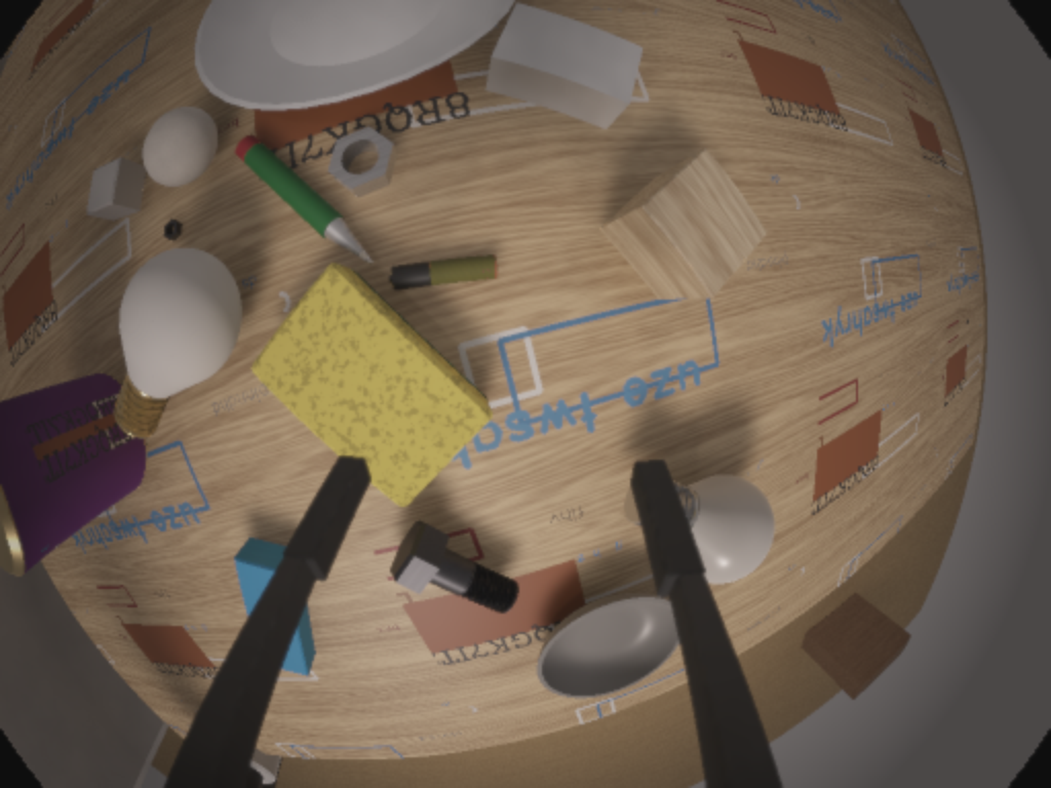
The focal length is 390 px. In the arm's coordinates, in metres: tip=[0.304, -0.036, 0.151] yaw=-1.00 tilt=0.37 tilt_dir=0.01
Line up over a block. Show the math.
Block: at (686, 230)
Spot straight below the gripper: (482, 418)
Gap right in the picture: about 0.075 m
Gap up in the picture: about 0.072 m
Picture right, in the arm's axes = (cos(yaw), sin(yaw)) = (cos(-1.00), sin(-1.00)) = (0.540, -0.841)
Picture up, in the arm's axes = (-sin(yaw), cos(yaw)) = (0.841, 0.540)
Move = gap right * picture right + gap up * picture up = 0.075 * (0.540, -0.841) + 0.072 * (0.841, 0.540) = (0.101, -0.024) m
Target = tip + move = (0.304, -0.036) + (0.101, -0.024) = (0.405, -0.060) m
Length of the move = sqrt(0.101^2 + (-0.024)^2) = 0.104 m
Already lined up (within 0.02 m)? 0.104 >= 0.02, so no
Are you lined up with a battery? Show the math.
Battery: at (444, 271)
Spot straight below the gripper: (482, 418)
Gap right in the picture: about -0.014 m
Gap up in the picture: about 0.056 m
Picture right, in the arm's axes = (cos(yaw), sin(yaw)) = (cos(-1.00), sin(-1.00)) = (0.540, -0.841)
Picture up, in the arm's axes = (-sin(yaw), cos(yaw)) = (0.841, 0.540)
Move = gap right * picture right + gap up * picture up = -0.014 * (0.540, -0.841) + 0.056 * (0.841, 0.540) = (0.040, 0.042) m
Target = tip + move = (0.304, -0.036) + (0.040, 0.042) = (0.344, 0.006) m
Length of the move = sqrt(0.040^2 + 0.042^2) = 0.058 m
Lined up (within 0.02 m)? 0.058 >= 0.02, so no
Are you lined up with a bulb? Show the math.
Bulb: at (723, 524)
Spot straight below the gripper: (482, 418)
Gap right in the picture: about 0.104 m
Gap up in the picture: about -0.051 m
Picture right, in the arm's axes = (cos(yaw), sin(yaw)) = (cos(-1.00), sin(-1.00)) = (0.540, -0.841)
Picture up, in the arm's axes = (-sin(yaw), cos(yaw)) = (0.841, 0.540)
Move = gap right * picture right + gap up * picture up = 0.104 * (0.540, -0.841) + (-0.051) * (0.841, 0.540) = (0.013, -0.115) m
Target = tip + move = (0.304, -0.036) + (0.013, -0.115) = (0.317, -0.151) m
Length of the move = sqrt(0.013^2 + (-0.115)^2) = 0.116 m
Lined up (within 0.02 m)? 0.116 >= 0.02, so no
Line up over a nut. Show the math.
Nut: at (358, 148)
Spot straight below the gripper: (482, 418)
Gap right in the picture: about -0.053 m
Gap up in the picture: about 0.116 m
Picture right, in the arm's axes = (cos(yaw), sin(yaw)) = (cos(-1.00), sin(-1.00)) = (0.540, -0.841)
Picture up, in the arm's axes = (-sin(yaw), cos(yaw)) = (0.841, 0.540)
Move = gap right * picture right + gap up * picture up = -0.053 * (0.540, -0.841) + 0.116 * (0.841, 0.540) = (0.069, 0.107) m
Target = tip + move = (0.304, -0.036) + (0.069, 0.107) = (0.373, 0.071) m
Length of the move = sqrt(0.069^2 + 0.107^2) = 0.127 m
Already lined up (within 0.02 m)? 0.127 >= 0.02, so no
